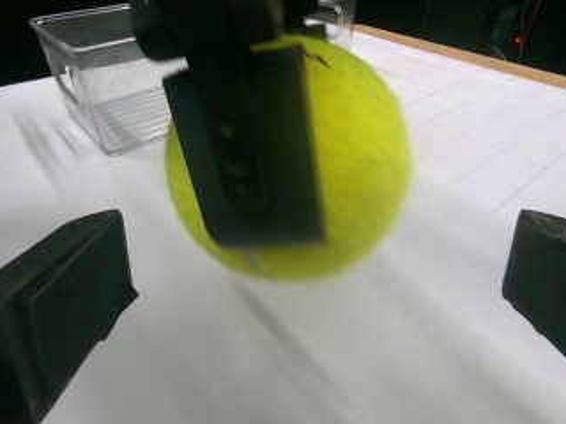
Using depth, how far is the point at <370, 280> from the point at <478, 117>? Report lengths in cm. approximately 20.3 centimeters
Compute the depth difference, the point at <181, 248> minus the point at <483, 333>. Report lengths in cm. approximately 3.8 centimeters
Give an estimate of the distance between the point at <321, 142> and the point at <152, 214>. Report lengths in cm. approximately 15.6 centimeters
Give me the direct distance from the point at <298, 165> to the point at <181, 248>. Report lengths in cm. approximately 14.1 centimeters
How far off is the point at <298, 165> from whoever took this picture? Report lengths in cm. approximately 6.6 centimeters
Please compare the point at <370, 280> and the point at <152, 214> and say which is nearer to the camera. the point at <370, 280>
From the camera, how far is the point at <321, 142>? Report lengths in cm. approximately 8.1 centimeters
